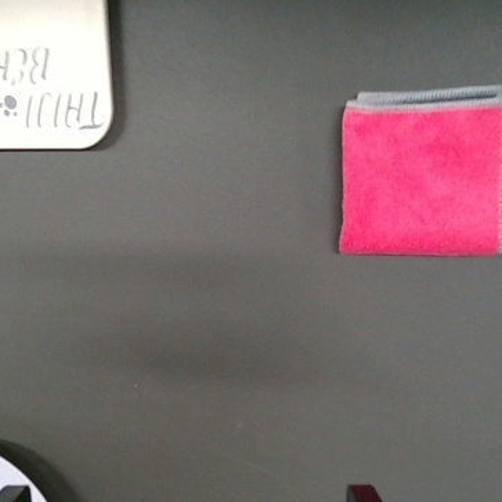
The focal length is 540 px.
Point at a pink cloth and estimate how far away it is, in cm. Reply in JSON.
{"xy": [426, 154], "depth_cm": 39.5}
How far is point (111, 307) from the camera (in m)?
0.523
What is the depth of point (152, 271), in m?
0.499
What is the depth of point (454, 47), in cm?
38.3
